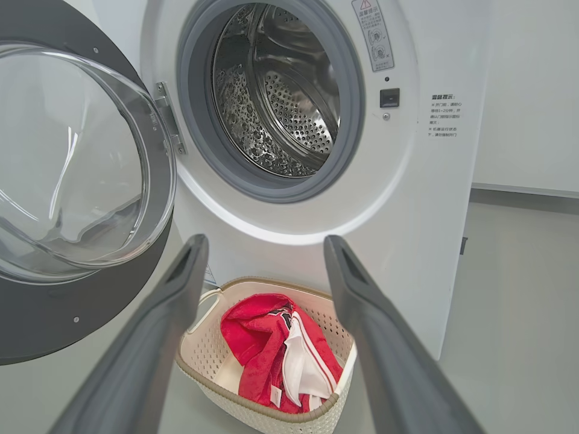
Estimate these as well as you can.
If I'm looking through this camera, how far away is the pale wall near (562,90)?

0.78 m

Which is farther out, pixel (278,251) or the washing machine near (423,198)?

Pixel (278,251)

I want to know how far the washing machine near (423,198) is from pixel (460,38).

0.18 m

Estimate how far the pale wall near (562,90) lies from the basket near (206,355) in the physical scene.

1.02 m

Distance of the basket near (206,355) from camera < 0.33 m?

No

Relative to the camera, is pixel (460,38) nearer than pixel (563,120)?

Yes

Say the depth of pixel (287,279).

0.60 m

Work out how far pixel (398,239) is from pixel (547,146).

0.68 m

